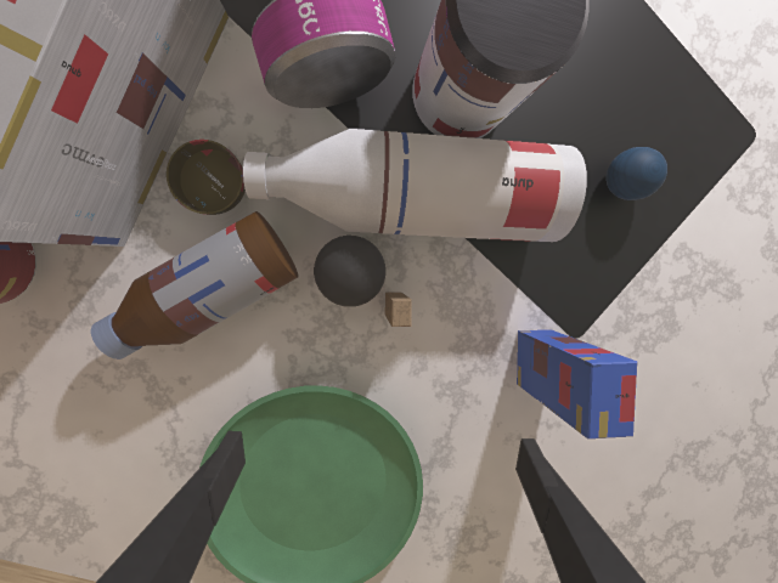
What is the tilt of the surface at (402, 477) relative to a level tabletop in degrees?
About 27 deg.

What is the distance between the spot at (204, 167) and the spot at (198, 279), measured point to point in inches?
About 4 in.

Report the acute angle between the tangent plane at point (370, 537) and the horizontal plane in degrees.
About 23 deg.

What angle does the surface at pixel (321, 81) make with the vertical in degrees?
About 0 deg.

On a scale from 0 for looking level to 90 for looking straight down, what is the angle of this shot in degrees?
About 82 deg.

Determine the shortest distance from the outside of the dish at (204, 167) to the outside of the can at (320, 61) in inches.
About 2 in.

